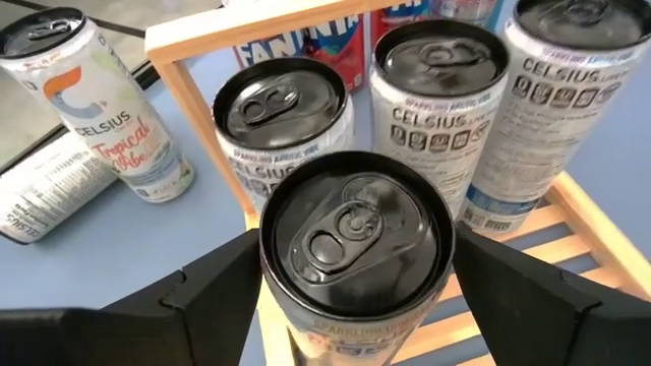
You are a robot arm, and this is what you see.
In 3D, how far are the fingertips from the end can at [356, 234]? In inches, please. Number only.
0.7
